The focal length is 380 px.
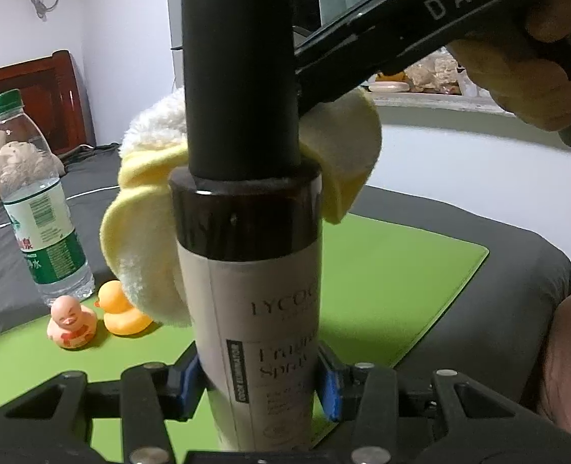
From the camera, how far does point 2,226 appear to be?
0.630 m

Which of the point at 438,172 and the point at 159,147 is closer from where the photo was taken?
the point at 159,147

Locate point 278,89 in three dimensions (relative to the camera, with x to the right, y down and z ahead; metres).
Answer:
(-0.001, -0.036, 0.090)

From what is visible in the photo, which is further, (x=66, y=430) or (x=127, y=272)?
(x=127, y=272)

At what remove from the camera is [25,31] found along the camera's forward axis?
1.494m

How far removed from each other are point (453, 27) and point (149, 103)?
132.3 cm

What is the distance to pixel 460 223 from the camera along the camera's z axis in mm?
446

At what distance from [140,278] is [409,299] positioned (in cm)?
23.5

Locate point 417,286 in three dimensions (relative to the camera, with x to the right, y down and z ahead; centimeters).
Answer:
(11.8, 4.7, 31.8)

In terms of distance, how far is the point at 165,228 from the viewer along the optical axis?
125mm

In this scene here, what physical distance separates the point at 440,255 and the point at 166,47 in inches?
40.43

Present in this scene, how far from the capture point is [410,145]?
1.779 ft

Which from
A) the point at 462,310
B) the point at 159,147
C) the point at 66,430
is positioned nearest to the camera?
the point at 66,430

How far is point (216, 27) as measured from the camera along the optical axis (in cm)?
8.1

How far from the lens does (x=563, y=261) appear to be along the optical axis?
0.350m

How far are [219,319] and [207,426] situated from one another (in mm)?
129

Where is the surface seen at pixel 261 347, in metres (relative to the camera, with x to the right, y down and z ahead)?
(-0.006, 0.031, 0.099)

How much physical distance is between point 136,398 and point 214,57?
0.274 ft

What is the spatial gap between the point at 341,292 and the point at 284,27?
0.863 ft

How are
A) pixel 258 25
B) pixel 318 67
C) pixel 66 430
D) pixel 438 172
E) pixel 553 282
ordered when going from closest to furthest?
pixel 66 430, pixel 258 25, pixel 318 67, pixel 553 282, pixel 438 172

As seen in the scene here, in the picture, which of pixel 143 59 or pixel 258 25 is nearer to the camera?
pixel 258 25

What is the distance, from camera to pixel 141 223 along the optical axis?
0.123 m

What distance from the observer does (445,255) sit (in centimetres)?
36.8
